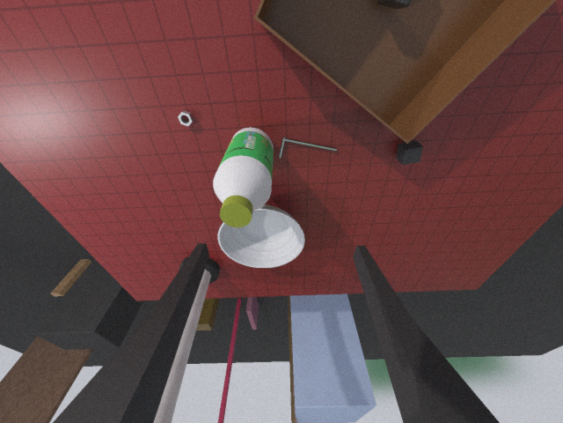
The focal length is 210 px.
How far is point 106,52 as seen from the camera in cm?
24.1

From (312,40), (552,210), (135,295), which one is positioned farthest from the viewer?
(135,295)

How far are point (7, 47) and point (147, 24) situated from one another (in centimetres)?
16.7

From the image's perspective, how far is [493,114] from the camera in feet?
0.942

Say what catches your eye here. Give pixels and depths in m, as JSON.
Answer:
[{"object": "hex key", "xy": [303, 143], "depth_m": 0.306}, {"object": "bottle", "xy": [244, 176], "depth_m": 0.209}, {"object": "nut", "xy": [182, 119], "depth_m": 0.285}, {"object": "cube", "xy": [409, 152], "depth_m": 0.296}, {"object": "bowl", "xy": [263, 239], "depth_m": 0.434}]

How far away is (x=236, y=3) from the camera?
0.217 m

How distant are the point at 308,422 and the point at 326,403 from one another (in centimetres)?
64.2

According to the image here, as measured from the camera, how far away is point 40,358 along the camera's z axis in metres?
1.724

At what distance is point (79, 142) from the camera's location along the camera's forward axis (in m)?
0.308

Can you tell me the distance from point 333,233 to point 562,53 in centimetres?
36.9

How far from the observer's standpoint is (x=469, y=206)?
1.279 feet

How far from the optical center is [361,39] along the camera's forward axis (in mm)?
233

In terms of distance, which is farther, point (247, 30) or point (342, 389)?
point (342, 389)

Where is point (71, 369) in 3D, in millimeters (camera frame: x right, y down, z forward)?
(-1652, 1243, 1651)

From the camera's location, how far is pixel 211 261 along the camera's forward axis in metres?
0.479

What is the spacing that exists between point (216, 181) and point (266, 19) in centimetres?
17.9

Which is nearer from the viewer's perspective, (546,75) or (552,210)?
(546,75)

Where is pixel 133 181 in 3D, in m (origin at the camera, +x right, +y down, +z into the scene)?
(-0.248, -0.049, 0.351)
